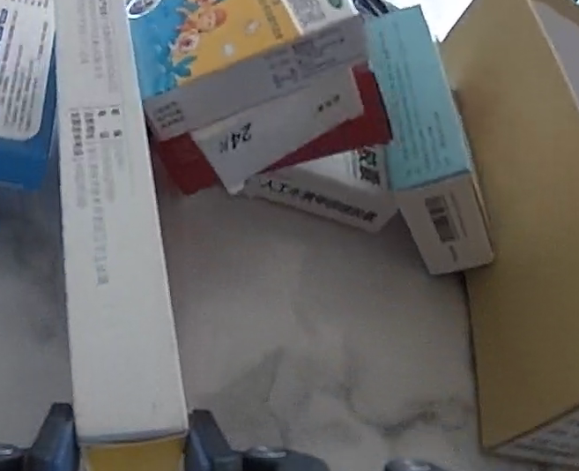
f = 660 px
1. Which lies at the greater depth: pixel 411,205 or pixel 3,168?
My answer is pixel 411,205.
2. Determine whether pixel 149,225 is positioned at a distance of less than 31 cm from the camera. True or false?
True
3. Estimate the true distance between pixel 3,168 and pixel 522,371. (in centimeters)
It comes to 25.4 cm.
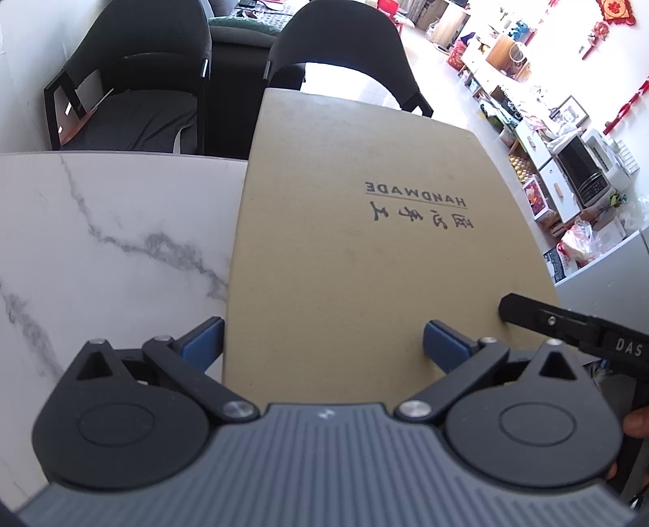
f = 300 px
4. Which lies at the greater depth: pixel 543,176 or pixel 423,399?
My answer is pixel 543,176.
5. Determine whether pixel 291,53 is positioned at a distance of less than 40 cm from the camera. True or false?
False
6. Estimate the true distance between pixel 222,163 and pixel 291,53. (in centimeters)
It comes to 67.4 cm.
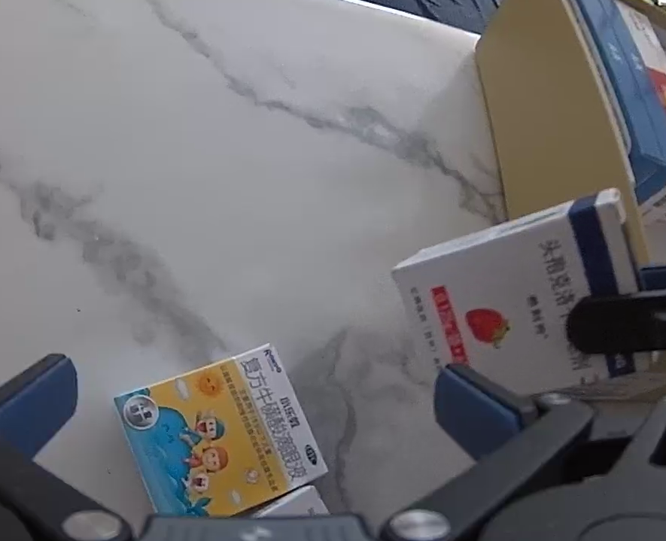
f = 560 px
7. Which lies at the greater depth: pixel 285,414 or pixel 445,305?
My answer is pixel 285,414.
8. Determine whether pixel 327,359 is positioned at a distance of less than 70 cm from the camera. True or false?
True
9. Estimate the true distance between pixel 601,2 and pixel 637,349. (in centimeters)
It comes to 32.2 cm.
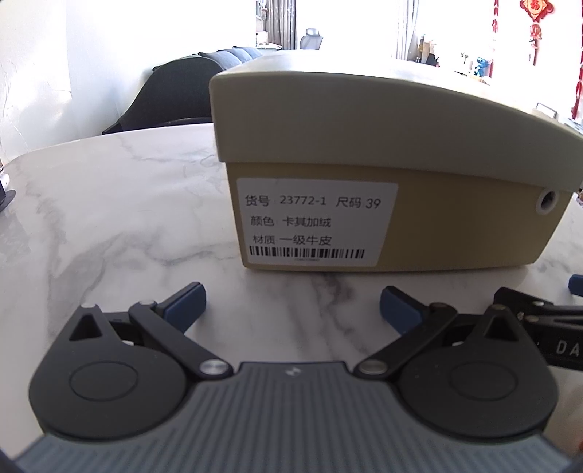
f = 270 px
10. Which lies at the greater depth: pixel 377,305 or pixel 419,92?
My answer is pixel 377,305.
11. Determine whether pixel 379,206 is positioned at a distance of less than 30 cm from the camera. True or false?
True
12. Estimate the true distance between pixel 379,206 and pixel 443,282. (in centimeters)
It comes to 8.4 cm.
